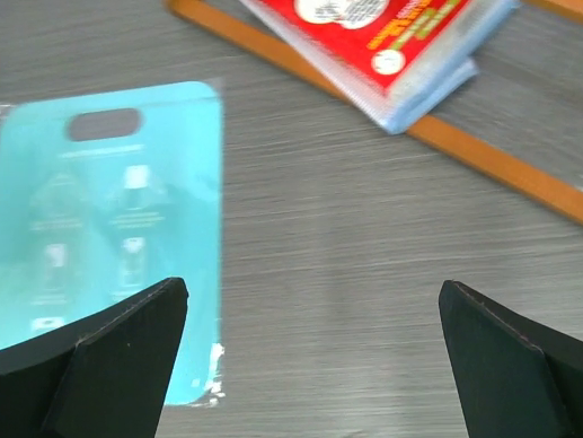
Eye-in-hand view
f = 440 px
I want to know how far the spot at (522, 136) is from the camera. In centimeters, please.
It's roughly 35.6 cm from the lens.

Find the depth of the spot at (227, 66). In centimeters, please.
44.0 cm.

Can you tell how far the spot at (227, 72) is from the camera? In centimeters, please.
43.8 cm.

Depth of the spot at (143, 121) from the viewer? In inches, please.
Looks like 17.6 in.

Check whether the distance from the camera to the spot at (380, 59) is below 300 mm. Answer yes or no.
No

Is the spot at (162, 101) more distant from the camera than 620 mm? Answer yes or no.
No

